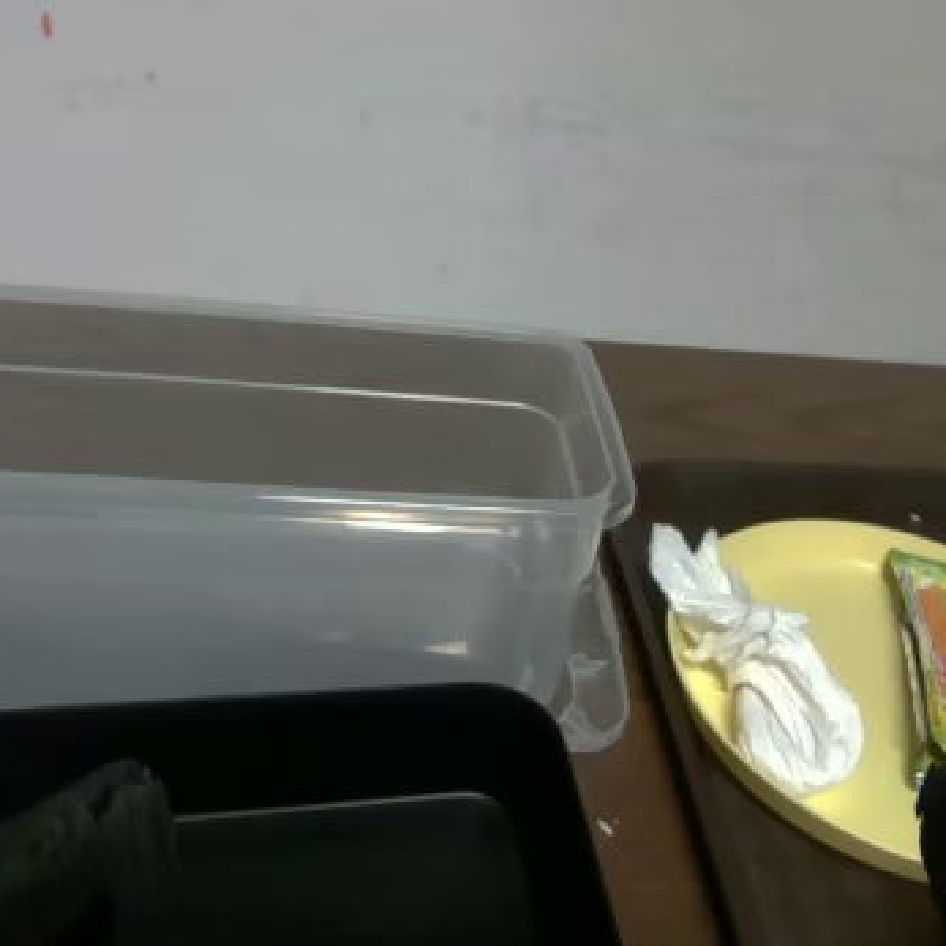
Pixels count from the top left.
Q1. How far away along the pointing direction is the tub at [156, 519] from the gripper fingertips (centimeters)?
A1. Ignoring sideways offset, the tub at [156, 519] is ahead of the fingertips along the gripper's axis by 14.4 centimeters.

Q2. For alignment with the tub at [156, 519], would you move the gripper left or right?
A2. The tub at [156, 519] lies to the gripper's left.

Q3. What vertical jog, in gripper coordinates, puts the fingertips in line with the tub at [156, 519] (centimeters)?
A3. The gripper's vertical error to the tub at [156, 519], expressed in its own frame, is 4.1 centimeters down.

